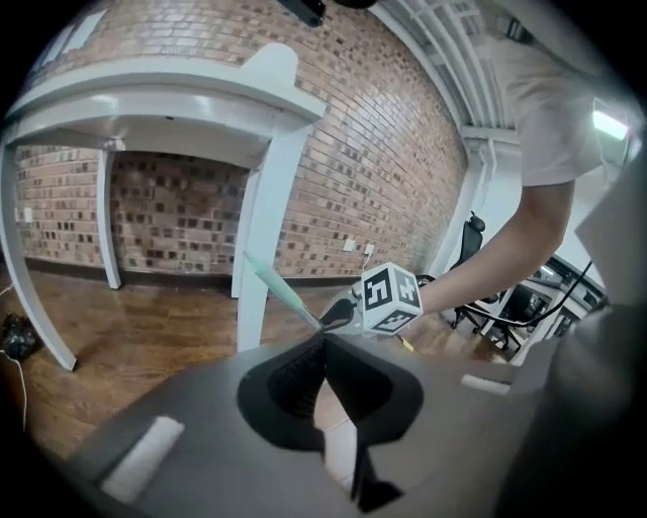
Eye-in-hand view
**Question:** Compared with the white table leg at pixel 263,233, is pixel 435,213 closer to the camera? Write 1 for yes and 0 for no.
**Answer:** 0

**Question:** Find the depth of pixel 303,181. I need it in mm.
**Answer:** Looks like 806 mm.

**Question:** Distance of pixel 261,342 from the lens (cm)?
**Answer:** 61.1 cm, roughly.

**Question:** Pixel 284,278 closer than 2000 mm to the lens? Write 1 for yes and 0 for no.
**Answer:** 1

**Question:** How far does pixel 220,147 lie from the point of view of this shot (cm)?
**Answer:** It's roughly 34.3 cm from the lens.

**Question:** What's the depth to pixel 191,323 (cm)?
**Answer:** Its depth is about 53.9 cm.

